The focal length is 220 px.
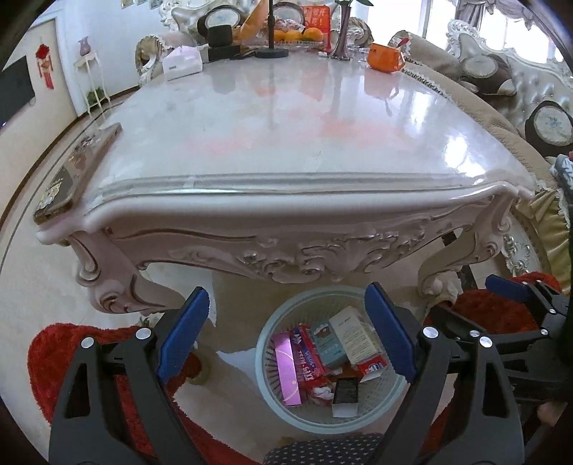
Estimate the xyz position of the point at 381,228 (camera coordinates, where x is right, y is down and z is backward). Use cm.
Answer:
(10.2, -0.5, -21.8)

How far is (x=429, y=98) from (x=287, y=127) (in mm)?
380

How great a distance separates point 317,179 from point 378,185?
45mm

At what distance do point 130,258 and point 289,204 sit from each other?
0.242 meters

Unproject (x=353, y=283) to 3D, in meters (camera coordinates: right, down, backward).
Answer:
(0.192, 0.145, -0.595)

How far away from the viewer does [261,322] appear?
0.536 meters

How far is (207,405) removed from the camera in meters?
0.395

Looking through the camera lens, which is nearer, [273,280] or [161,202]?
[161,202]

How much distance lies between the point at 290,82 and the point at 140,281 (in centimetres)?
39.3

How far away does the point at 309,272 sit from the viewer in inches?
11.05

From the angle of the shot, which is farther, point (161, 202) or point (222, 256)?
point (222, 256)

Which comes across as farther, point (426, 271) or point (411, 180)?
point (426, 271)

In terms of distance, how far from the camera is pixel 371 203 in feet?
0.477

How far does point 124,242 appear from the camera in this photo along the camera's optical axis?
0.213m

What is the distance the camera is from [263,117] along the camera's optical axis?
194mm

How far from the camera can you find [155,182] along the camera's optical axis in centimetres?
13.7

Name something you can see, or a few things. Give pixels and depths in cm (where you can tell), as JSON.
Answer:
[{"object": "phone", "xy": [77, 169]}, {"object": "cream box", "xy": [352, 334], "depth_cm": 31.6}, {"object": "orange carton", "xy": [387, 58], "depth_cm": 39.7}, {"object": "red box", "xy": [309, 353], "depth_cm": 33.8}, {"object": "pink box", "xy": [286, 367], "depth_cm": 28.7}, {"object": "sofa", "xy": [528, 76]}]

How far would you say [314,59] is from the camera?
1.533 feet
